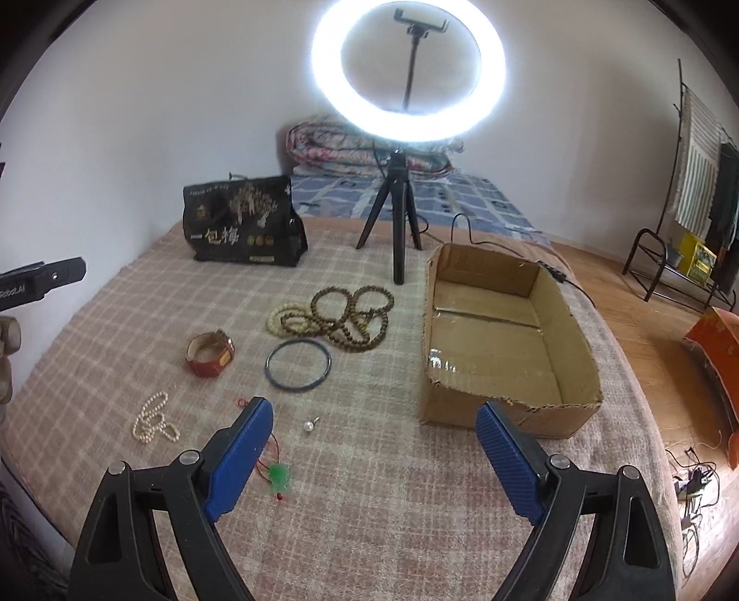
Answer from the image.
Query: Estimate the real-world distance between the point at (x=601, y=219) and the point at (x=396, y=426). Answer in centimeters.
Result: Best guess: 206.7 cm.
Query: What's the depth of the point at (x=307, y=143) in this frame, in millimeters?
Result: 1025 mm from the camera.
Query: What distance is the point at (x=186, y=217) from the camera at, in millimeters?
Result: Its depth is about 423 mm.
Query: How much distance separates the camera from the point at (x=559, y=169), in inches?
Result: I'd say 50.4 in.
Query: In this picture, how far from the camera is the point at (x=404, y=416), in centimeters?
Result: Estimated at 24.6 cm.
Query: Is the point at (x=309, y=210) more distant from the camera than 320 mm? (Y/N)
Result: Y.
